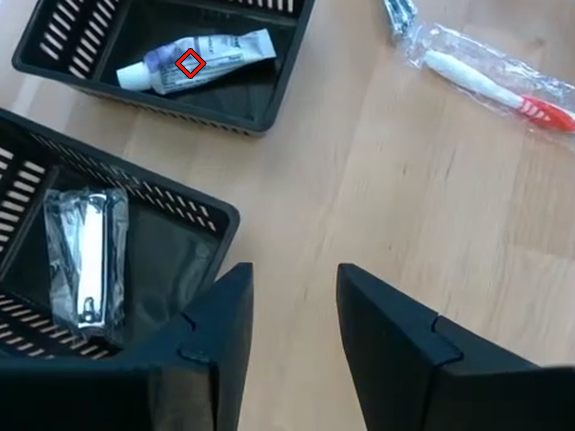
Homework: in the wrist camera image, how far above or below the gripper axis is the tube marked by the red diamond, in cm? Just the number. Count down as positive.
-5.6
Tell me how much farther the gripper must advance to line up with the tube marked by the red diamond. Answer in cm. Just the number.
17.0
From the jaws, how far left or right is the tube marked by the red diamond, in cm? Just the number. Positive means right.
-5.2
